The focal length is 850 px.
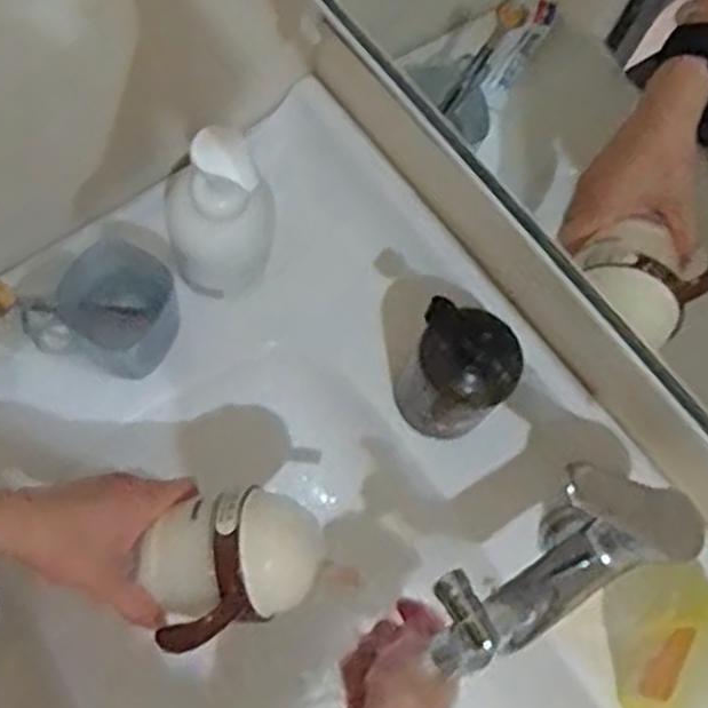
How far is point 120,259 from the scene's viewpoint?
618mm

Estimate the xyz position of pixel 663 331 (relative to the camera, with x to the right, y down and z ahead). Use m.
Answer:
(0.208, -0.021, 0.627)

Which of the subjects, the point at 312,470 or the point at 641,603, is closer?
the point at 641,603

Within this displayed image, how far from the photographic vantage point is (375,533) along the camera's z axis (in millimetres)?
732

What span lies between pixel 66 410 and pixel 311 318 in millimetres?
207

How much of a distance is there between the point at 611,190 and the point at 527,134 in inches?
6.29

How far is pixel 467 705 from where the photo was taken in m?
0.699

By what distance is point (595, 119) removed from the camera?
81.2cm

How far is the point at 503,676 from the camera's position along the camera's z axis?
2.285ft

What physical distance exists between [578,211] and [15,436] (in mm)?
467

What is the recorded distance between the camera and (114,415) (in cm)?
66.1

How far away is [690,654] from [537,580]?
93 millimetres

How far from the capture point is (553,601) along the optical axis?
54.3cm

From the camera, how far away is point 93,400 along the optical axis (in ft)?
2.158

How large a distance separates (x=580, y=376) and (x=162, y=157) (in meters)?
0.350

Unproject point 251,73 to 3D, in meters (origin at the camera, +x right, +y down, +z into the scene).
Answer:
(-0.077, -0.213, 0.618)

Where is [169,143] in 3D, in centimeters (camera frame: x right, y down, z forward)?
(-14.4, -16.4, 63.5)

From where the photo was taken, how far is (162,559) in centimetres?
54.1

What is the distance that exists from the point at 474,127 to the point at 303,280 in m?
0.184
